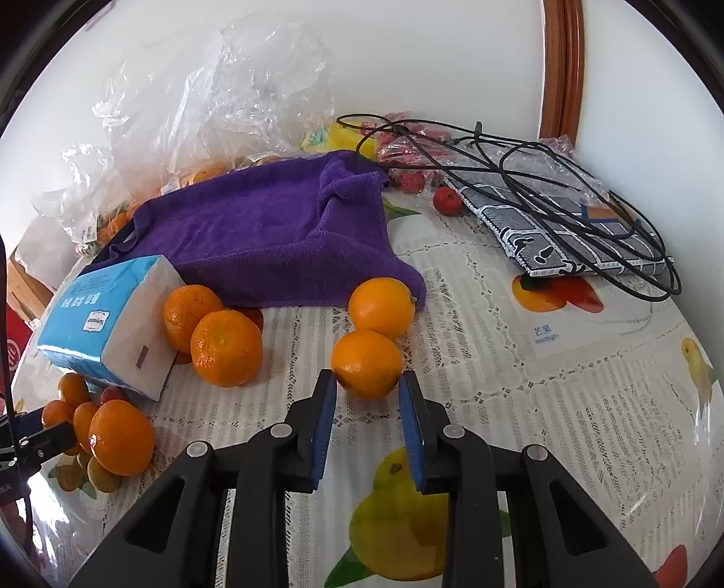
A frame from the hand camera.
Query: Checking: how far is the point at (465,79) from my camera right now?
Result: Depth: 0.33 m.
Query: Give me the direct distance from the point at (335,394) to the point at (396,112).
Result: Just about 0.45 m.
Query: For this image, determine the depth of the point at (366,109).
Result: Somewhere near 0.37 m.
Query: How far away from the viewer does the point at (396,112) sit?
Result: The point at (396,112) sits about 0.38 m away.
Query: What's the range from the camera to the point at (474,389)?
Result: That's 0.13 m.
